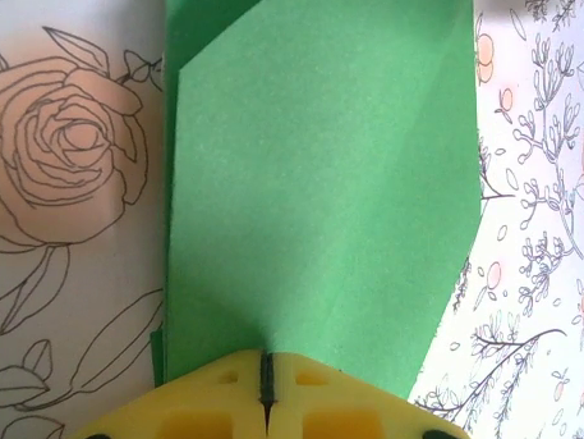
1. Which of the spot at pixel (4, 300) and the spot at pixel (298, 321) is the camera farther from? Return JSON.
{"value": "spot at pixel (298, 321)"}
2. please estimate depth for the spot at pixel (111, 250)
I need it in centimeters. Return JSON.
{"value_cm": 7.4}
3. Tell me the distance between the camera and the spot at pixel (10, 12). I need it in centimeters. Return JSON.
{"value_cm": 6.0}
4. From where this photo was taken, how far away is the spot at pixel (107, 90)? I need it in centimeters. Return JSON.
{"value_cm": 7.0}
5. What's the camera's distance to the spot at pixel (65, 370)? I need it in centimeters. Return JSON.
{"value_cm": 7.2}
6. Is the spot at pixel (252, 227) nearer than 4cm to the camera or not? Return JSON.
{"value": false}
